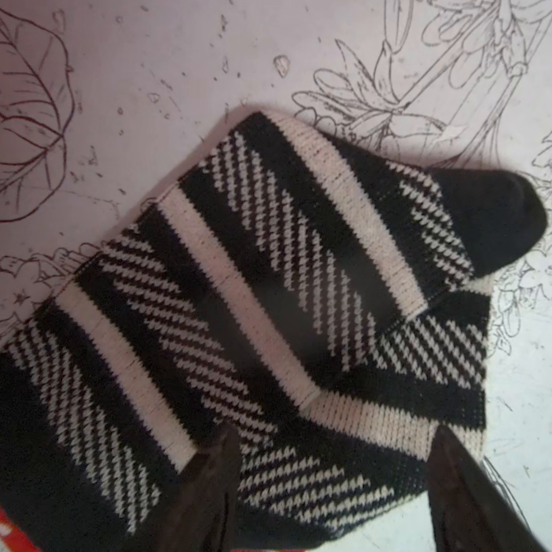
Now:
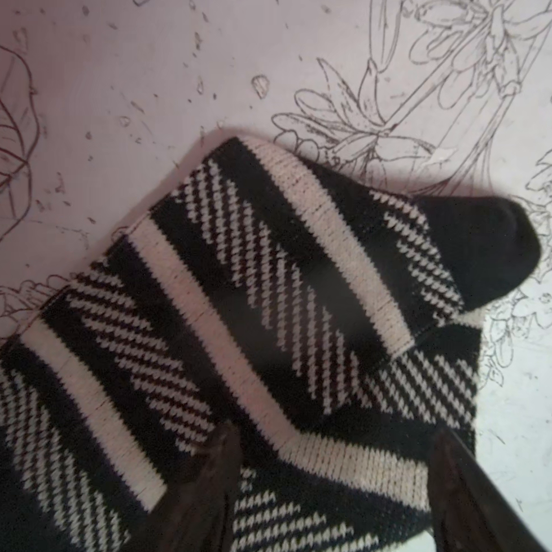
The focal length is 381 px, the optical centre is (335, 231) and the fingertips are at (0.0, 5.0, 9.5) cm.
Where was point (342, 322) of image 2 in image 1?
[360, 285]
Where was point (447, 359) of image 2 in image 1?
[458, 324]
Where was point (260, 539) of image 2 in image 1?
[281, 491]
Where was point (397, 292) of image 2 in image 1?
[411, 258]
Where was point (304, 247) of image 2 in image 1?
[324, 214]
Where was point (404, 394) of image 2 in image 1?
[417, 356]
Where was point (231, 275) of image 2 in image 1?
[255, 240]
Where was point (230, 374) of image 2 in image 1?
[254, 333]
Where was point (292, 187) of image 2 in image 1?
[313, 157]
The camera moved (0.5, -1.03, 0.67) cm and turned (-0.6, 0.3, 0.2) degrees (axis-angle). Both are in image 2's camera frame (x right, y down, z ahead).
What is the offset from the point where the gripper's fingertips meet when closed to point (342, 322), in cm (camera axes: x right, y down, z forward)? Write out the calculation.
Match in image 1: (360, 285)
Lens distortion: small
With the camera's turn undone = (360, 285) rotated by (0.6, -0.3, -0.2) degrees = (358, 281)
Shift in y = 281 - 322 = -41 px
Pixels from centre = 281 - 231 = 50 px
Depth = (focal length · move down - pixels from centre · move ahead) / shift = (381 · (-1.03) - 50 · 0.67) / (-41) = (-392.43 - 33.5) / (-41) = -425.93 / (-41) = 10.4 cm
Right of the camera = (x - centre x) · depth / focal length = (342 - 335) · 10.4 / 381 = 0.2 cm
Down from the camera = (y - centre y) · depth / focal length = (322 - 231) · 10.4 / 381 = 2.5 cm
Offset = (right, down, depth) - fingertips = (0.2, 2.5, 10.4) - (0.0, 5.0, 9.5) = (0.2, -2.5, 0.9) cm
Between the fingers? no
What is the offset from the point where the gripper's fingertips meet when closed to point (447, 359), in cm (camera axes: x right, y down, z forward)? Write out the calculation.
Match in image 1: (458, 324)
Lens distortion: small
With the camera's turn undone = (458, 324) rotated by (0.6, -0.3, -0.2) degrees = (456, 319)
Shift in y = 319 - 359 = -40 px
Pixels from centre = 319 - 231 = 88 px
Depth = (focal length · move down - pixels from centre · move ahead) / shift = (381 · (-1.03) - 88 · 0.67) / (-40) = (-392.43 - 58.96) / (-40) = -451.39 / (-40) = 11.3 cm
Right of the camera ≈ 3.3 cm
Down from the camera ≈ 3.6 cm
Offset = (right, down, depth) - fingertips = (3.3, 3.6, 11.3) - (0.0, 5.0, 9.5) = (3.3, -1.4, 1.8) cm
Between the fingers? no
